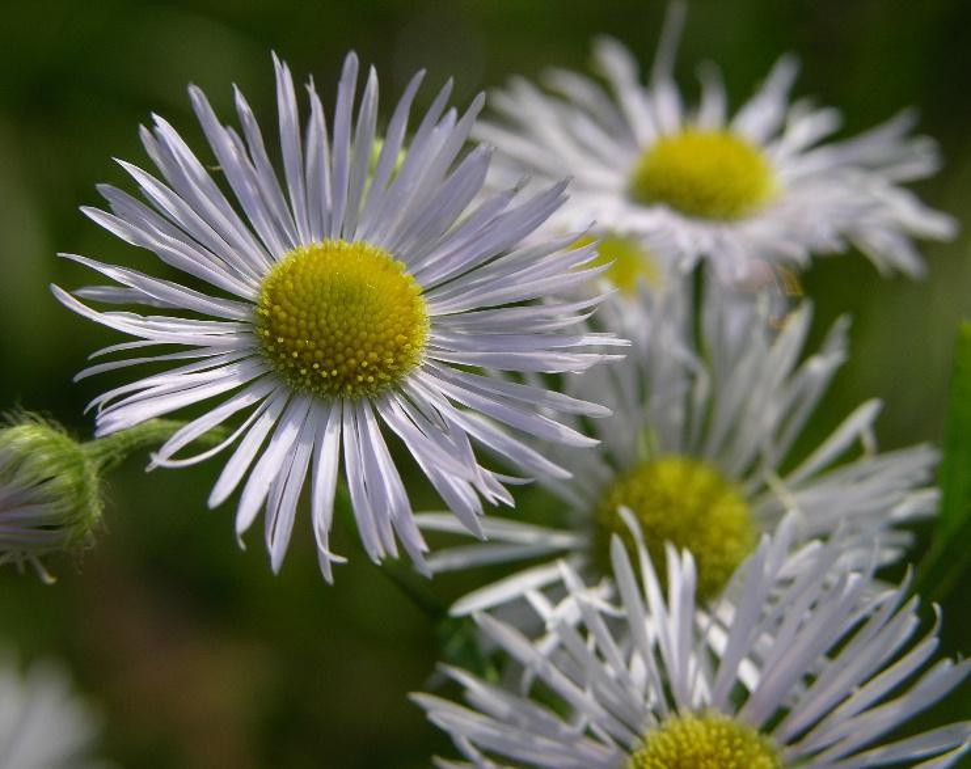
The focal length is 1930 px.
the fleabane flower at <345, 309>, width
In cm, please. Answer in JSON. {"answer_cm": 2.0}
